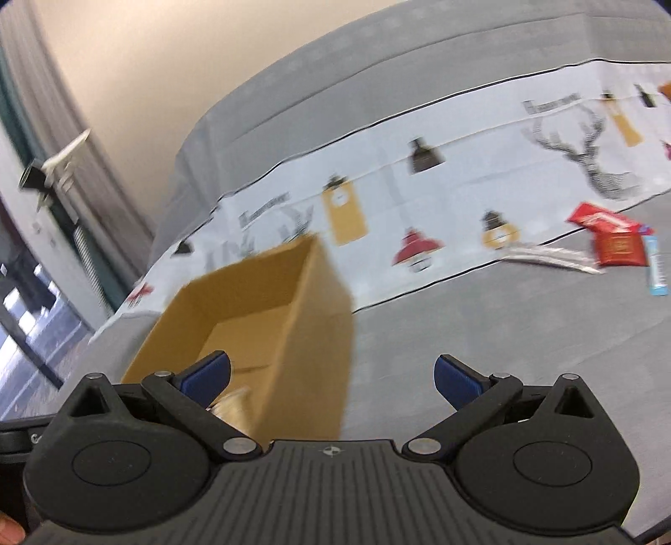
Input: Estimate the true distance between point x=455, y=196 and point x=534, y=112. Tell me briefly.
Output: roughly 24.4cm
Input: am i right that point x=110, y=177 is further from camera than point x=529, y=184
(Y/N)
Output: Y
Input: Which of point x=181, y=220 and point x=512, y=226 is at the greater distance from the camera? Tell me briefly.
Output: I'd go with point x=181, y=220.
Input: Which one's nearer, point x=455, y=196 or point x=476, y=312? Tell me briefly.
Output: That would be point x=476, y=312.
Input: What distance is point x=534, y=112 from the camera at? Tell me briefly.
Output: It's about 42.4cm away.
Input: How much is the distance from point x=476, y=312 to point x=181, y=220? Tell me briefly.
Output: ~70.7cm
